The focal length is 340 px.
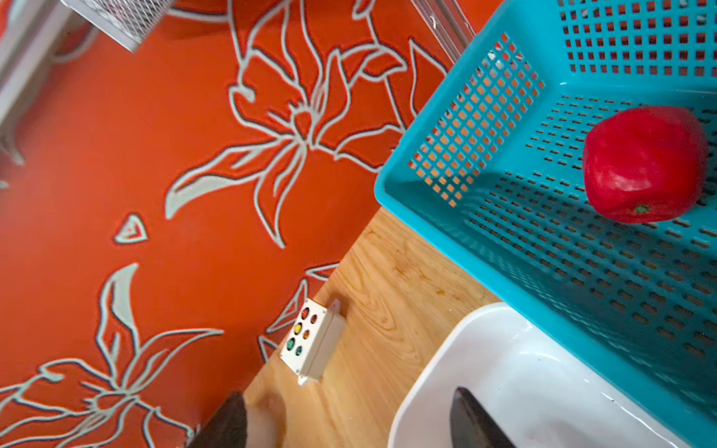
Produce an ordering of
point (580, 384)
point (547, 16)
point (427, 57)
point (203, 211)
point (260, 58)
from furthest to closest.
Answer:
point (427, 57)
point (203, 211)
point (260, 58)
point (547, 16)
point (580, 384)

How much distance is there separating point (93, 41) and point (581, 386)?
0.541 m

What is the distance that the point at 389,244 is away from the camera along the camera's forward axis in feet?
1.525

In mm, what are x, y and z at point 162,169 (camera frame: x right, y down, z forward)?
(-250, -65, 419)

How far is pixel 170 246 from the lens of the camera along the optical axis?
45.8 cm

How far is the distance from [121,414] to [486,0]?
0.759 meters

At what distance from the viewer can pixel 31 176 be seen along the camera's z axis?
1.198 feet

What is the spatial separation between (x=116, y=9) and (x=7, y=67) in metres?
0.178

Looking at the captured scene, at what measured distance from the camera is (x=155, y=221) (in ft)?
1.437

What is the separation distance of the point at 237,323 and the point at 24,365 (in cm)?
26.7

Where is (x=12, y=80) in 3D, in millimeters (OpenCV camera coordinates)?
(-339, -131, 315)

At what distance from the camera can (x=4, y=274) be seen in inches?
15.22

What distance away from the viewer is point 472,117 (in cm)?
36.9

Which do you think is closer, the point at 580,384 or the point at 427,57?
the point at 580,384

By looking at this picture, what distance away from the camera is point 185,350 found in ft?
1.719

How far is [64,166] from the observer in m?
0.375

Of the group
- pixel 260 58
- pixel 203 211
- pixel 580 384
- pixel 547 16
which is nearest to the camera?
pixel 580 384

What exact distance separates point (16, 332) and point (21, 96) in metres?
0.278

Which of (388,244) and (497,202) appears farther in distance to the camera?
(388,244)

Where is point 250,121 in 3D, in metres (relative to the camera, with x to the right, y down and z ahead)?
(-0.145, -0.128, 0.444)

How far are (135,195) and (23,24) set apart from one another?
7.27 inches

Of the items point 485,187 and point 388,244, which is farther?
point 388,244

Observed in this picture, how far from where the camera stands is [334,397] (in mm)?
405
